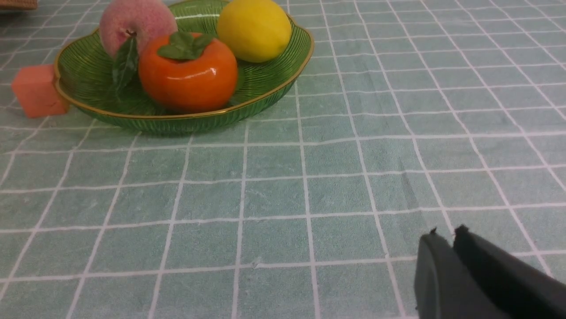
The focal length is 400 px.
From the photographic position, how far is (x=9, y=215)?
0.953 ft

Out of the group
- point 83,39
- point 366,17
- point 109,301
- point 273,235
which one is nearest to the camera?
point 109,301

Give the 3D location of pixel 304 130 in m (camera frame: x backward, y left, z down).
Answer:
(-0.355, -0.011, -0.033)

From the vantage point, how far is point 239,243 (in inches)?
10.47

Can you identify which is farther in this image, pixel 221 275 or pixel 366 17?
pixel 366 17

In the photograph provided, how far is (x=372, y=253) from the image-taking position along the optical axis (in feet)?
0.843

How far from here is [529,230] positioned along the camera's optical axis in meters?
0.268

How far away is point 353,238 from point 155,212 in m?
0.141

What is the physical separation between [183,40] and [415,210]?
0.246 metres

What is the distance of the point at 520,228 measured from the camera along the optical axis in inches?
10.60

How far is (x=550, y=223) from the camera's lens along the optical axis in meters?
0.272

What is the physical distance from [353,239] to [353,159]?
80mm

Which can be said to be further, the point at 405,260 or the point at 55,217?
the point at 55,217

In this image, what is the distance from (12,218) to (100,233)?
2.79 inches

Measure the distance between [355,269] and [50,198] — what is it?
23.0 centimetres

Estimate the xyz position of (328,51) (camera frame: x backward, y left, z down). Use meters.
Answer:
(-0.471, -0.043, -0.136)

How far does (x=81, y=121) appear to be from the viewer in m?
0.378

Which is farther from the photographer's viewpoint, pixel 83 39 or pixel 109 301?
pixel 83 39

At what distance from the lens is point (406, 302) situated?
0.756 feet

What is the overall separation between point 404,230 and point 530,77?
25.8 centimetres

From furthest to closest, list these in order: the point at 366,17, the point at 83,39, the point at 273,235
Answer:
the point at 366,17
the point at 83,39
the point at 273,235

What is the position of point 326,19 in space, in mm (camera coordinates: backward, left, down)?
(-538, -47, -197)

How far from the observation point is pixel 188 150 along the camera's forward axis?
0.338 metres
